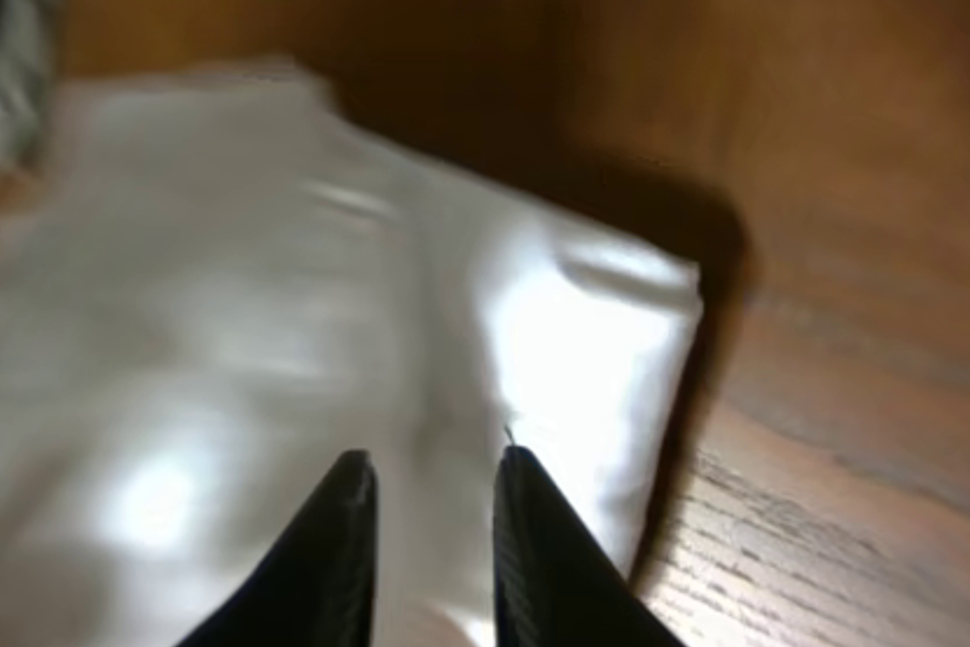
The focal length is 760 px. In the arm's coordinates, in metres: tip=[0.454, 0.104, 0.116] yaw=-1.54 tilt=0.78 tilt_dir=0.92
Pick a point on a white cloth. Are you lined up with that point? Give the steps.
White cloth: at (269, 300)
Spot straight below the gripper: (740, 379)
Offset right in the image ≈ -0.095 m
Offset up in the image ≈ 0.020 m
Image right, in the arm's axes = (cos(yaw), sin(yaw)) = (cos(-1.54), sin(-1.54)) = (0.031, -1.000)
Image up, in the arm's axes = (-sin(yaw), cos(yaw)) = (1.000, 0.031)
Move = offset right · image right + offset up · image up = -0.095 · (0.031, -1.000) + 0.020 · (1.000, 0.031) = (0.017, 0.096) m
Target = tip + move = (0.454, 0.104) + (0.017, 0.096) = (0.471, 0.200) m
Length of the move = √(0.017² + 0.096²) = 0.097 m
Lined up (within 0.02 m)? 0.097 ≥ 0.02, so no
